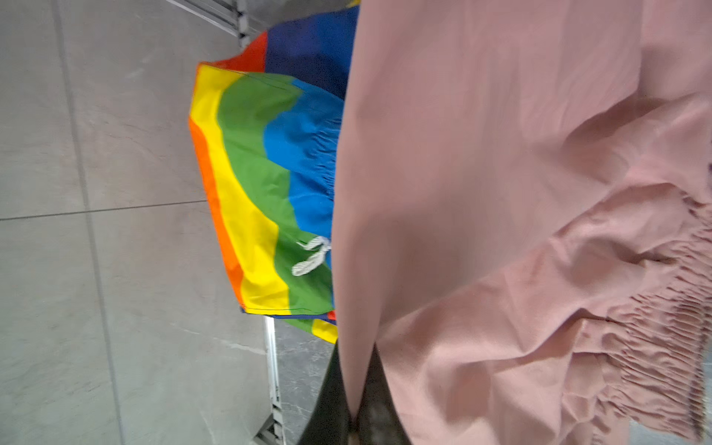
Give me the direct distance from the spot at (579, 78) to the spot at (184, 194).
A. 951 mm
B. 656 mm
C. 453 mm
C.
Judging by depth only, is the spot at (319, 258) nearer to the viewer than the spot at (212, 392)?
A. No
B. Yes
B.
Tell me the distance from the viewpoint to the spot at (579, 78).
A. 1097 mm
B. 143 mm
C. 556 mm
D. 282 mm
B.
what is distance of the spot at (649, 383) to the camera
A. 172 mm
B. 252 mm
A.
